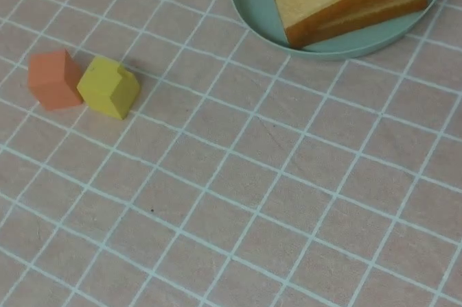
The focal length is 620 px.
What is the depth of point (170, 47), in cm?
56.9
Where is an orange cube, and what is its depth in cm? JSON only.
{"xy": [55, 72], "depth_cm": 52.3}
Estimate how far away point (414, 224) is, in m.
0.453
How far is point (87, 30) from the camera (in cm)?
59.9
